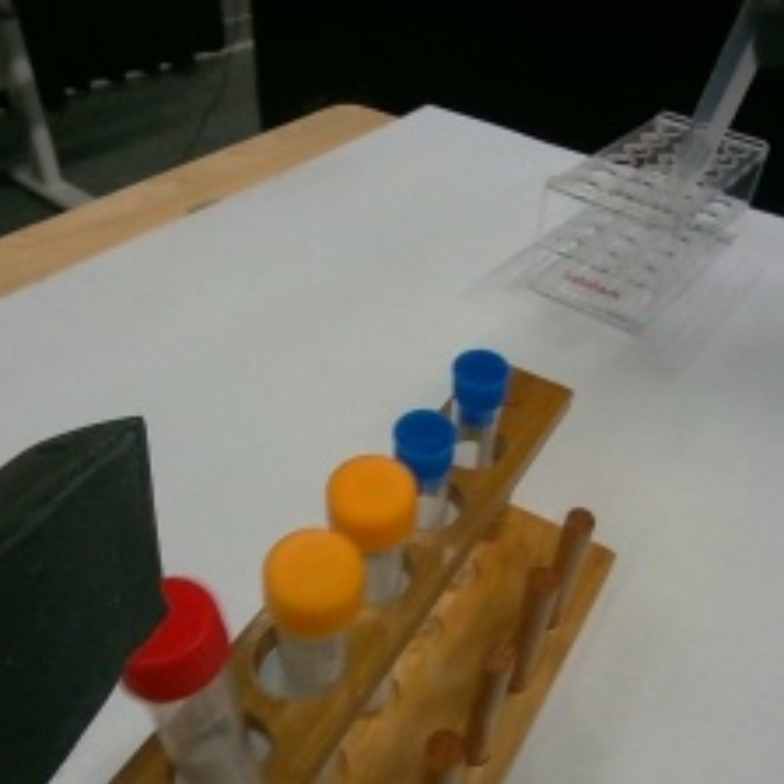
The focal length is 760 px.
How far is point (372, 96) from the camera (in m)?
1.557
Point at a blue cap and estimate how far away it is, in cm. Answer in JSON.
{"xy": [425, 432], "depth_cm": 19.5}
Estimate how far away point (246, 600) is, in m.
0.294
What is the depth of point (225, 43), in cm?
255.2
